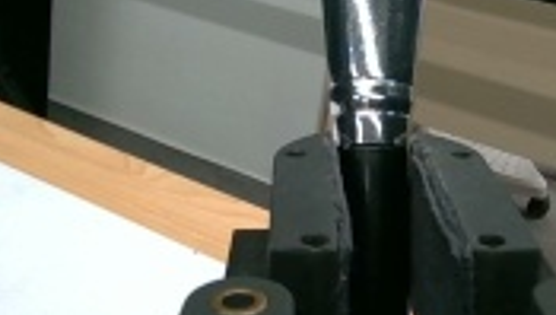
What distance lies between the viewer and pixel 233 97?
1598mm

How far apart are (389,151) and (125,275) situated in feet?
0.919

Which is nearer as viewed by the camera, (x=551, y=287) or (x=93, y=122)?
(x=551, y=287)

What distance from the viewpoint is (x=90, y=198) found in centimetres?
44.3

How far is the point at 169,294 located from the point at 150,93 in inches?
56.21

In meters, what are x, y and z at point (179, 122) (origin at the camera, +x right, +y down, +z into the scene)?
(-0.238, -0.085, 1.705)

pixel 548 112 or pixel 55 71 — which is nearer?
pixel 548 112

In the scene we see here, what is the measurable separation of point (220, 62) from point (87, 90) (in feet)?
1.453

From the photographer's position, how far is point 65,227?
0.378m

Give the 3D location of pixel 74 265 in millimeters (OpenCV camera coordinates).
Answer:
(-101, 54, 350)

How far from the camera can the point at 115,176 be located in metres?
0.474

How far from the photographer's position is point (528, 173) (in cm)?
177.1

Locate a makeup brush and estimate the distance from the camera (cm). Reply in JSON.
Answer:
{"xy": [373, 11], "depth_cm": 8.8}

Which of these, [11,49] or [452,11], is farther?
[11,49]

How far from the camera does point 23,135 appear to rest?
51.8 cm

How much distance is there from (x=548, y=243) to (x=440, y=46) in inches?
25.25

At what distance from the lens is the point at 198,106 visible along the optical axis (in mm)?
1660

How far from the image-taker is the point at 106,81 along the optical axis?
1.786m
